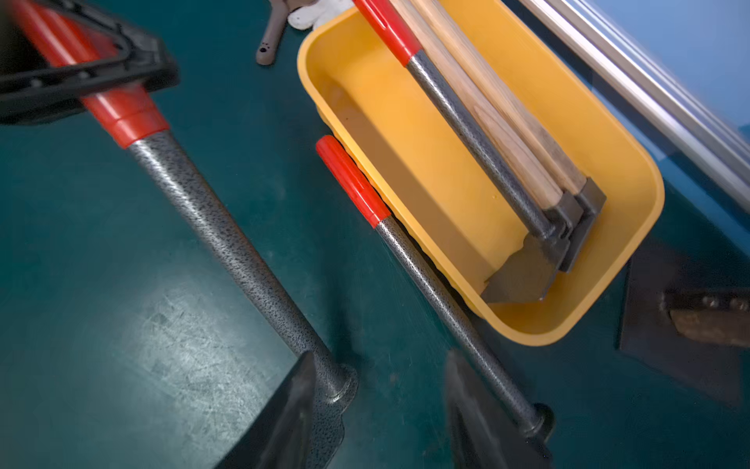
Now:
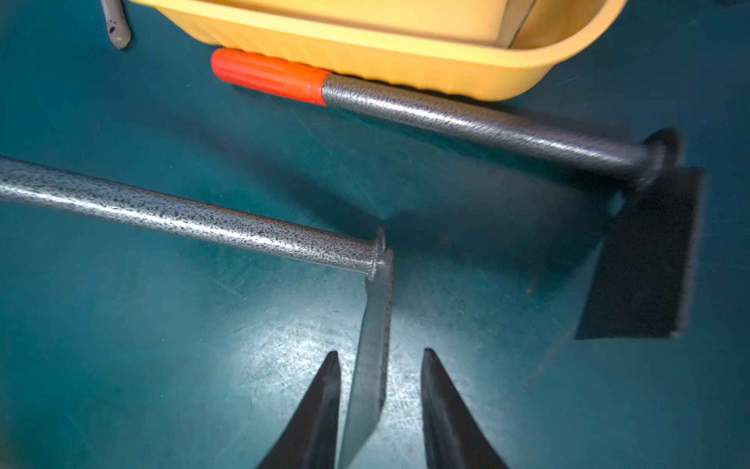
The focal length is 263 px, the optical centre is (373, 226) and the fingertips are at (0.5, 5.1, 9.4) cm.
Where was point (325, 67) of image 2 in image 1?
[389, 205]
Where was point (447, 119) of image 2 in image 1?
[442, 307]
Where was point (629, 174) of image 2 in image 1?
[519, 422]
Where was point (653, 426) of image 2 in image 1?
out of view
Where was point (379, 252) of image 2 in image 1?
[348, 388]
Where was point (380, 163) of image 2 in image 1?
[383, 292]
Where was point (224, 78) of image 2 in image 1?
[319, 154]
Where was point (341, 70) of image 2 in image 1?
[398, 219]
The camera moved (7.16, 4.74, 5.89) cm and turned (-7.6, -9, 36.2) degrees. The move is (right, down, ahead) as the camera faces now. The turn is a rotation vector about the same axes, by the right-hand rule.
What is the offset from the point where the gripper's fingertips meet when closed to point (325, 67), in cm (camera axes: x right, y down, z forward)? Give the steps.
Match in image 1: (389, 205)
Lens distortion: small, but non-square pixels can throw off triangulation
Depth ≈ 20.9 cm
Right of the camera ≈ -3.8 cm
Down from the camera ≈ -11.8 cm
Offset = (right, down, depth) − fingertips = (-3.8, -11.8, 20.9) − (0.5, 5.1, 9.4) = (-4.3, -16.9, 11.5) cm
Would closing now pinch that exact spot? no
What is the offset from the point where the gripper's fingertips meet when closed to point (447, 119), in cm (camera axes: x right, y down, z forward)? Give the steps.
Match in image 1: (442, 307)
Lens distortion: small, but non-square pixels can throw off triangulation
Depth ≈ 18.9 cm
Right of the camera ≈ 5.3 cm
Down from the camera ≈ -7.1 cm
Offset = (right, down, depth) − fingertips = (5.3, -7.1, 18.9) − (0.5, 5.1, 9.4) = (4.8, -12.2, 9.5) cm
Would closing now pinch that exact spot? no
